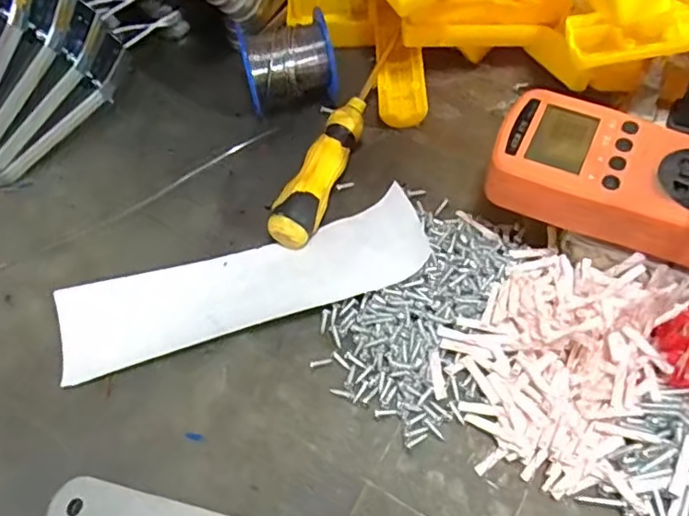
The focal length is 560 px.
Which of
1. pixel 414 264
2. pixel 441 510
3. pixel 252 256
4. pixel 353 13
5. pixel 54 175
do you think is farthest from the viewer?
pixel 353 13

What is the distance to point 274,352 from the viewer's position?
0.32 m

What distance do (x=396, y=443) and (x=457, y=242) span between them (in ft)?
0.40

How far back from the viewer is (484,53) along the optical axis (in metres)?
0.44

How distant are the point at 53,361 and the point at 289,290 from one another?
0.14 m

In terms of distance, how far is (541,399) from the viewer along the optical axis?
27.1cm

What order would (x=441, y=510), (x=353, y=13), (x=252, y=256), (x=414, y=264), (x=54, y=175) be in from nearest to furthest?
1. (x=441, y=510)
2. (x=414, y=264)
3. (x=252, y=256)
4. (x=54, y=175)
5. (x=353, y=13)

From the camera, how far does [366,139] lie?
402 millimetres

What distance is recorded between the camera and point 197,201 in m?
0.38

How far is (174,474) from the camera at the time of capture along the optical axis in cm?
28.3

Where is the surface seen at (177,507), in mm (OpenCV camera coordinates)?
(-78, 117, 262)

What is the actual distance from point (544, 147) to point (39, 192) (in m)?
0.35

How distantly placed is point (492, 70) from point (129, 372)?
1.100 ft

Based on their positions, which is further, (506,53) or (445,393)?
(506,53)

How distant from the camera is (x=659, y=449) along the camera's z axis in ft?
0.87

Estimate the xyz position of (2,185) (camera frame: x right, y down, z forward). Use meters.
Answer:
(-0.246, -0.052, 0.402)

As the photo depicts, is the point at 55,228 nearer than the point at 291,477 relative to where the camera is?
No

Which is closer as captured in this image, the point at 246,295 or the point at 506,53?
the point at 246,295

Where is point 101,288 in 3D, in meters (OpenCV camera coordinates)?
(-0.145, 0.018, 0.334)

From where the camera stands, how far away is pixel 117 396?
309 millimetres

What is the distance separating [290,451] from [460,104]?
27.0 centimetres

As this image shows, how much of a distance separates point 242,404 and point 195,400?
26 millimetres

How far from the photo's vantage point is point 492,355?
29.7cm
